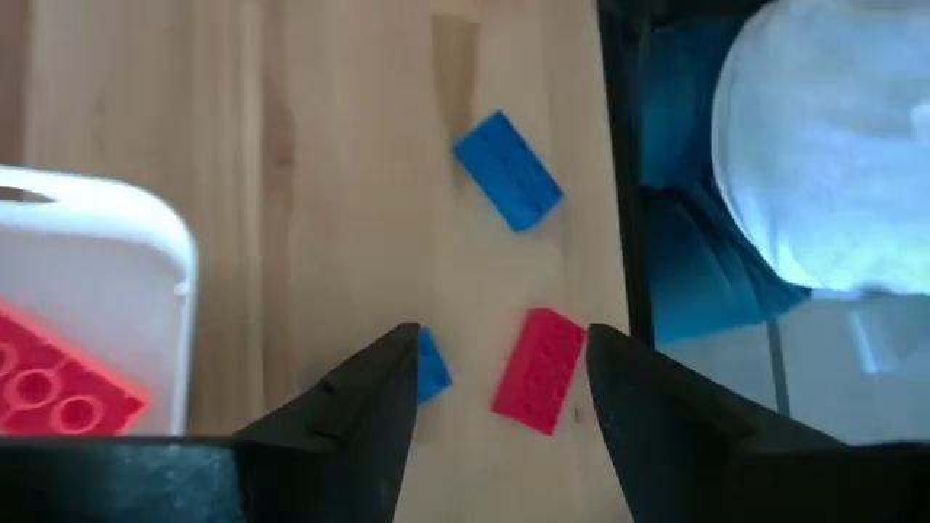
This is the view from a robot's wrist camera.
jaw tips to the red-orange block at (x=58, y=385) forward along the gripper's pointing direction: 42 mm
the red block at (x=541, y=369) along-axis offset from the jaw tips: 135 mm
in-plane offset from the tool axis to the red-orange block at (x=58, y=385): 154 mm to the left, then 40 mm down
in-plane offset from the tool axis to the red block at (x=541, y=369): 31 mm to the right, then 91 mm down
